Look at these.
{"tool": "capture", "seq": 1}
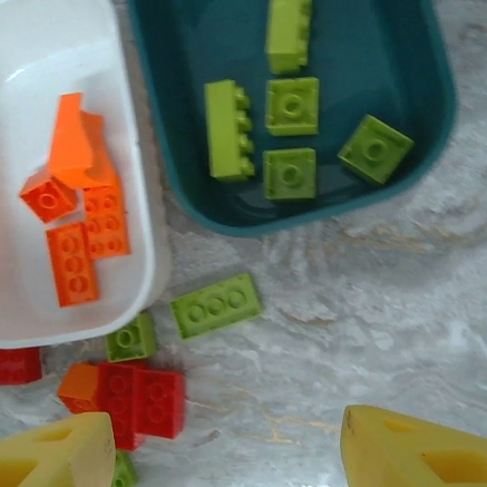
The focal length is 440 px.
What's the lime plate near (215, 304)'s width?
1.2 inches, roughly.
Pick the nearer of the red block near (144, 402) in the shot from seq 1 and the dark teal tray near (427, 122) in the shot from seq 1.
The closer one is the dark teal tray.
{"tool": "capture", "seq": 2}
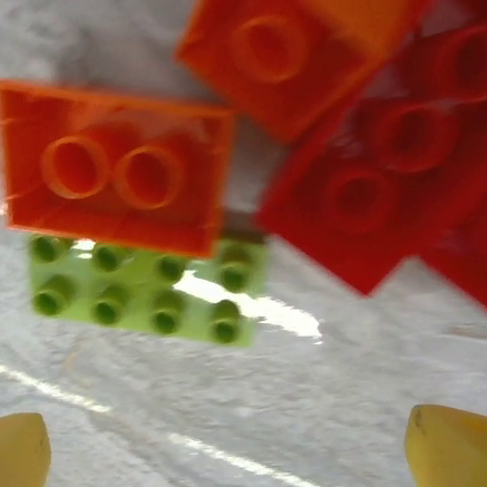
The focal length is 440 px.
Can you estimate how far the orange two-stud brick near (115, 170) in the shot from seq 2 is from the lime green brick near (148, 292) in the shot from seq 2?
It comes to 1.4 inches.
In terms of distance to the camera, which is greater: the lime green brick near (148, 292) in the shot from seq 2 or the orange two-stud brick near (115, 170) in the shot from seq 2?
The lime green brick.
